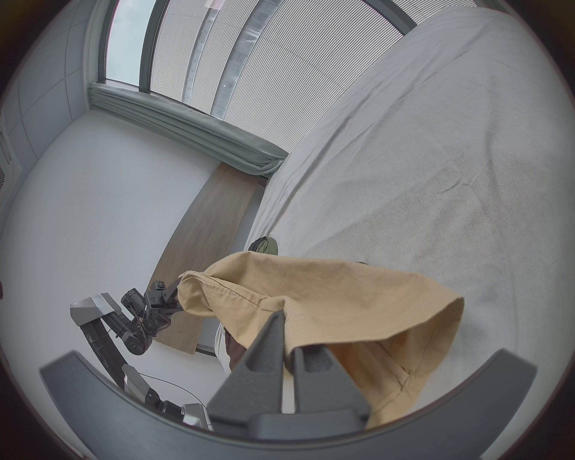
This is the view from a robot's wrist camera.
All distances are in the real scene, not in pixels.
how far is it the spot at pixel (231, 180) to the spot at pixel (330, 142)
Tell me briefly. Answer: 0.978 m
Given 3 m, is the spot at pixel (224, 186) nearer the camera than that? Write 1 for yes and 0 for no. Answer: 1
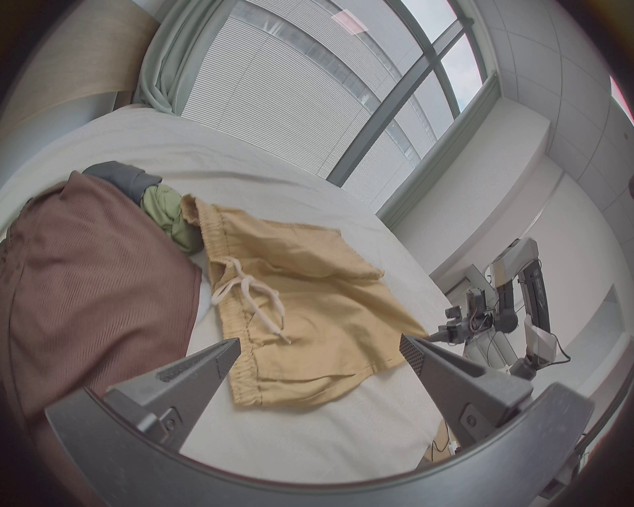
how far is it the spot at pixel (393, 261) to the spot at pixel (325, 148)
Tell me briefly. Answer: 1.076 m
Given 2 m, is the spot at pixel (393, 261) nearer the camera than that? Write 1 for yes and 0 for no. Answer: 1
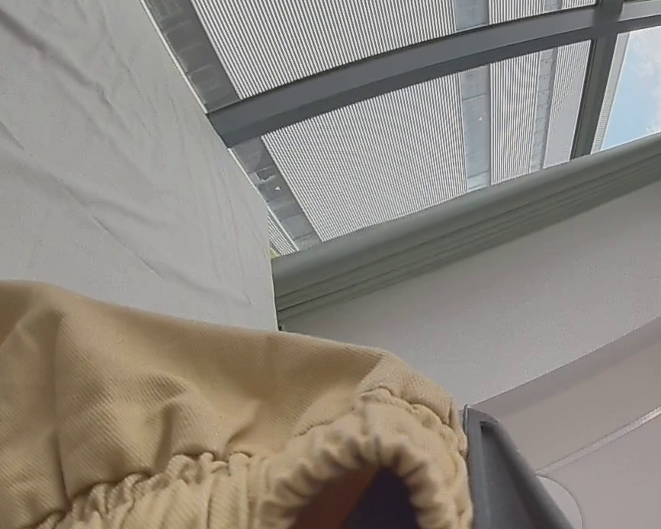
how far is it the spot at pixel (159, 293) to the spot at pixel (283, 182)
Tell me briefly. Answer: 0.928 m
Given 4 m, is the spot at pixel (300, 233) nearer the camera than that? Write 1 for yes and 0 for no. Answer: 1
